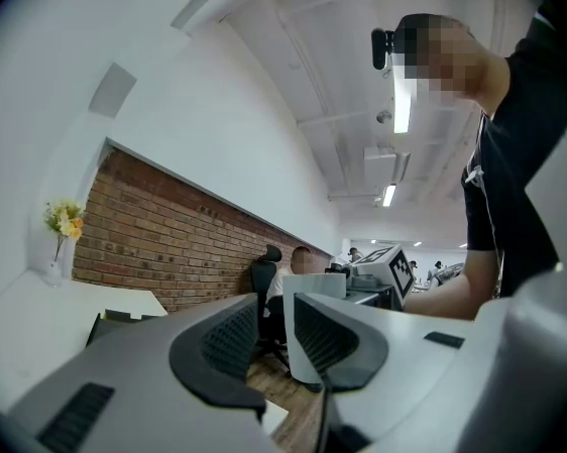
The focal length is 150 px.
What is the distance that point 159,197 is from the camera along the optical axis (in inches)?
29.61

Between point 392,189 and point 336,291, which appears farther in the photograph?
point 392,189

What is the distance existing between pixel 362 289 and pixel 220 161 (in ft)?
3.710

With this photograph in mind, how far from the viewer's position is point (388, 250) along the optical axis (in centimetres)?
19.2

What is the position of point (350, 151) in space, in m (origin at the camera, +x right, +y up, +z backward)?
(1.304, 1.434, -2.637)

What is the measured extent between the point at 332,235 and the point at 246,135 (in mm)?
3719

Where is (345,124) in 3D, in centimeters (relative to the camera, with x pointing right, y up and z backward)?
(101.1, 163.1, -208.5)

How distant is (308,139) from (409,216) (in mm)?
3956

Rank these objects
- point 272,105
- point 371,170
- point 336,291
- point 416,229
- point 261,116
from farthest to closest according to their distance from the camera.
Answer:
point 416,229 → point 371,170 → point 272,105 → point 261,116 → point 336,291

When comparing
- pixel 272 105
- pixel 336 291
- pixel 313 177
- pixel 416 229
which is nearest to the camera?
pixel 336 291

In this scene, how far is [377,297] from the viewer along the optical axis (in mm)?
146

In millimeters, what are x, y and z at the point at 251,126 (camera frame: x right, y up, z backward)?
(-287, 926, -1233)

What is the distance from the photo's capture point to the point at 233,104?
3.324ft

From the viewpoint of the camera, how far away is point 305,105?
174.9 cm

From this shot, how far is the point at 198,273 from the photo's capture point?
3.288 ft

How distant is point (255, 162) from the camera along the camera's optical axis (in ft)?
4.356

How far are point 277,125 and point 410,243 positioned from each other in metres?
4.990

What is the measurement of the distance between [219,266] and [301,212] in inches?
57.95

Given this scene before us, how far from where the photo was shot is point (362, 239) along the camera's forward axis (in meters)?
4.561

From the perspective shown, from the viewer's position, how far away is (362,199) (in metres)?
3.470

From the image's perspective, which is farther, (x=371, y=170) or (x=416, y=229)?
(x=416, y=229)

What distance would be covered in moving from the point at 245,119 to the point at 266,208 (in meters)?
0.868
